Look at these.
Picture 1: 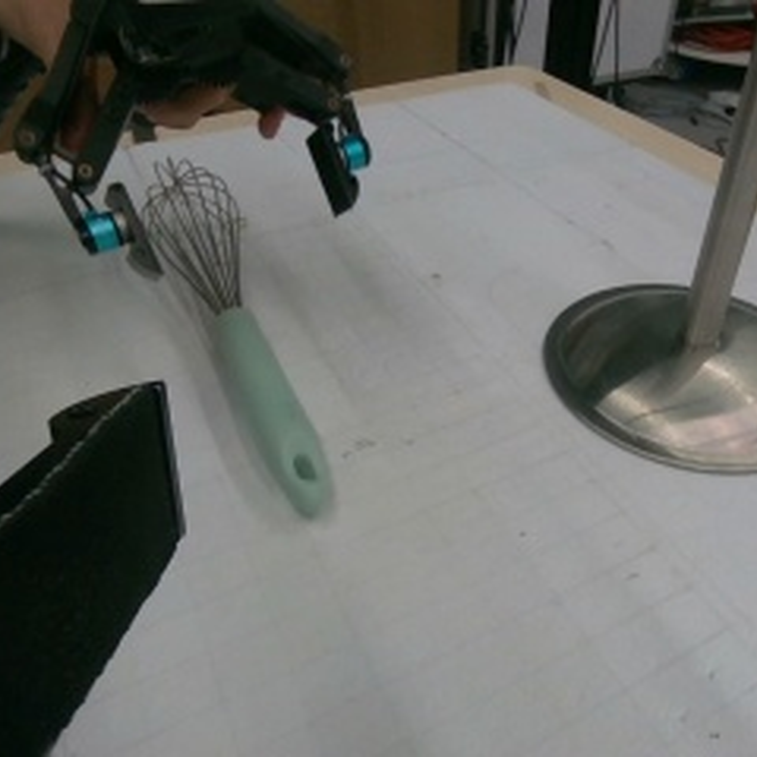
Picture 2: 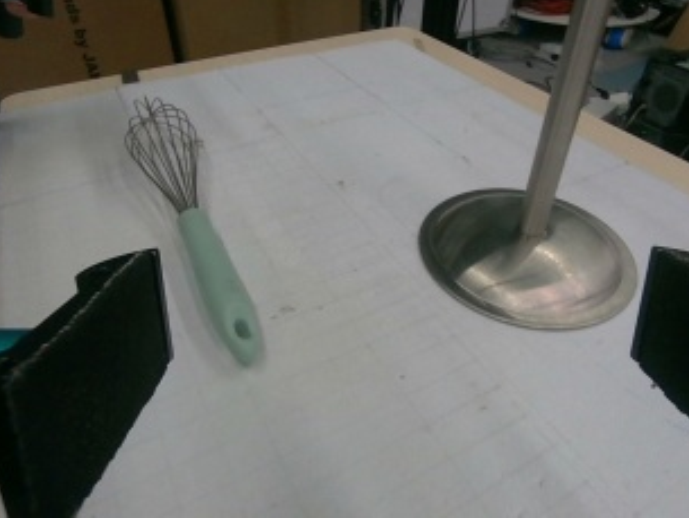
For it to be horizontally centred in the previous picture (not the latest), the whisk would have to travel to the right.
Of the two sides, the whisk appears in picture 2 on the left.
